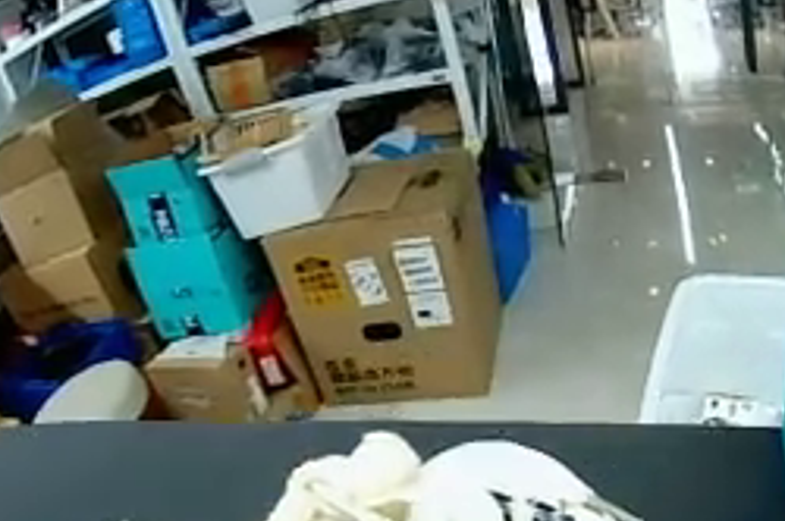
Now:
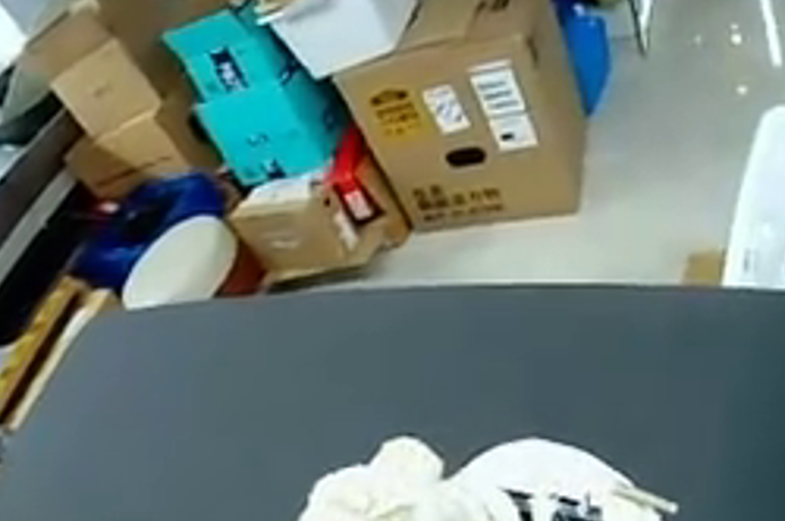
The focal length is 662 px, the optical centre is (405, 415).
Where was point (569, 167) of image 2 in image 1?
[482, 350]
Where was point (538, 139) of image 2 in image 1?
[454, 318]
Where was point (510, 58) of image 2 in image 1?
[433, 234]
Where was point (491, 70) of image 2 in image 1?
[414, 245]
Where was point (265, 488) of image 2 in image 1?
out of view
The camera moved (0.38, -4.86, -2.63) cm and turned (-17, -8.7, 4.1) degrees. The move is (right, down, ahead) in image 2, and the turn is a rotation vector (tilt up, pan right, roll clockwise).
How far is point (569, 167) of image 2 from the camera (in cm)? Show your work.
Same point in image 1: (482, 350)
Lens distortion: too large to triangulate
Depth ≈ 161.4 cm
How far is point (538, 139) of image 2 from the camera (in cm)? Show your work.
Same point in image 1: (454, 318)
Lens distortion: too large to triangulate
Depth ≈ 150.6 cm
